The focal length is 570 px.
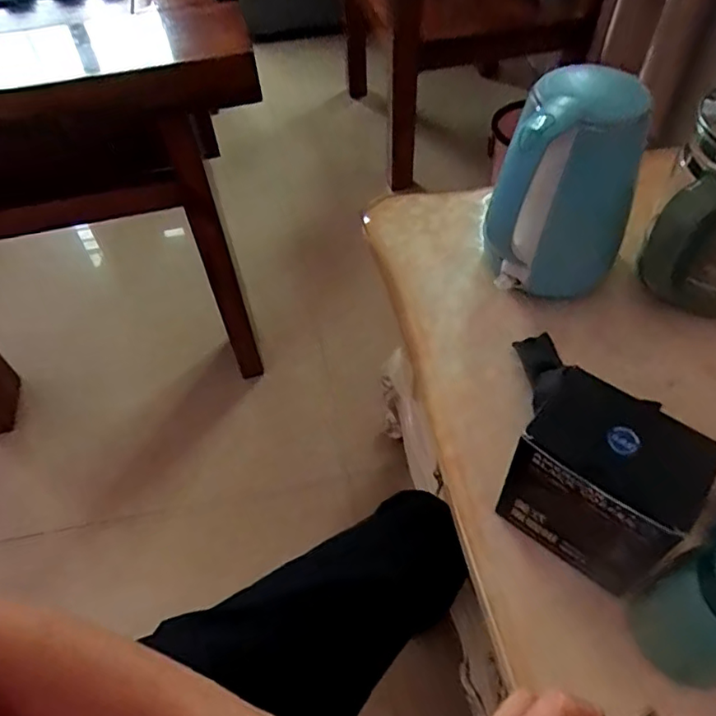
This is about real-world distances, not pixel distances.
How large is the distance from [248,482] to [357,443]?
0.799ft

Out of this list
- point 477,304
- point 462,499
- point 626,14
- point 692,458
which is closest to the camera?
point 692,458

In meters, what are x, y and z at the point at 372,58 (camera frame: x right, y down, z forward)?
(0.057, -1.178, 2.246)

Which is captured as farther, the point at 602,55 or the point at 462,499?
the point at 602,55

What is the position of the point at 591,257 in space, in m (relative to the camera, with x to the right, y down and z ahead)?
(0.249, -0.107, 0.610)

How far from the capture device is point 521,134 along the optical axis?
20.10 inches

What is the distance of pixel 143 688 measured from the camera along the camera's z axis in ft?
0.903

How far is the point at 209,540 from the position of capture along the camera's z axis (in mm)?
1140

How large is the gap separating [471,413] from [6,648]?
42.0cm

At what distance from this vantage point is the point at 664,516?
1.185 ft

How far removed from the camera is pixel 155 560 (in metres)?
1.098

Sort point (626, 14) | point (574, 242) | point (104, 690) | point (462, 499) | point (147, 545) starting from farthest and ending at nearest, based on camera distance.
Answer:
1. point (626, 14)
2. point (147, 545)
3. point (574, 242)
4. point (462, 499)
5. point (104, 690)

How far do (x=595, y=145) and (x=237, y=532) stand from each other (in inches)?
37.21

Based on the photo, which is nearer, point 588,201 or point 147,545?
point 588,201

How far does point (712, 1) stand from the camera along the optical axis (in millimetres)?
1386

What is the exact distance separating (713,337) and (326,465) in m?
0.768

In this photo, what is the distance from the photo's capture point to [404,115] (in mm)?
1832

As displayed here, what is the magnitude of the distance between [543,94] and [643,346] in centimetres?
29.0

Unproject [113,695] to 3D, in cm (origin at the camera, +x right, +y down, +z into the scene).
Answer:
(-11.5, 15.8, 26.8)

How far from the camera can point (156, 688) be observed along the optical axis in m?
0.279

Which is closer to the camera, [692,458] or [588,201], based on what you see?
[692,458]

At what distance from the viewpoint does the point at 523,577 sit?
19.08 inches

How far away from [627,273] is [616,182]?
16.4 cm
